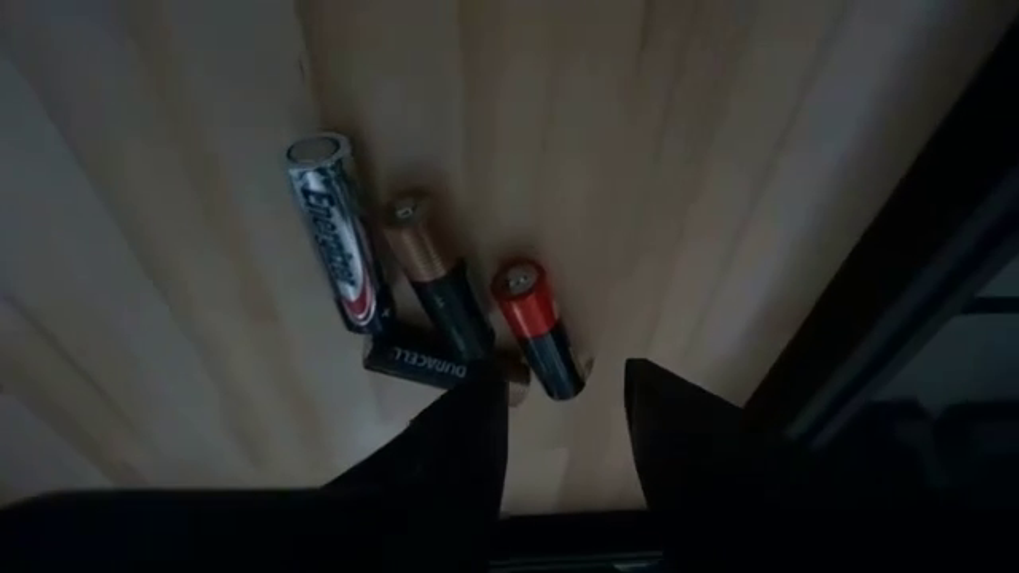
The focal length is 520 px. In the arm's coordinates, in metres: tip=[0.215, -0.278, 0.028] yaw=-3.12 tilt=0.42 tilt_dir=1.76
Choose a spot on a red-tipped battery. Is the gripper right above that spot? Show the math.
Red-tipped battery: pixel (538, 331)
Going straight down, the gripper lands at: (546, 282)
Offset right in the image ≈ -0.002 m
Offset up in the image ≈ -0.013 m
Image right, in the arm's axes = (cos(yaw), sin(yaw)) = (cos(-3.12), sin(-3.12)) = (-1.000, -0.022)
Image up, in the arm's axes = (-sin(yaw), cos(yaw)) = (0.022, -1.000)
Move = offset right * image right + offset up * image up = -0.002 * (-1.000, -0.022) + (-0.013) * (0.022, -1.000) = (0.002, 0.013) m
Target = tip + move = (0.215, -0.278) + (0.002, 0.013) = (0.217, -0.265) m
Distance to move = sqrt(0.002^2 + 0.013^2) = 0.013 m
Lined up (within 0.02 m)? 0.013 < 0.02, so yes
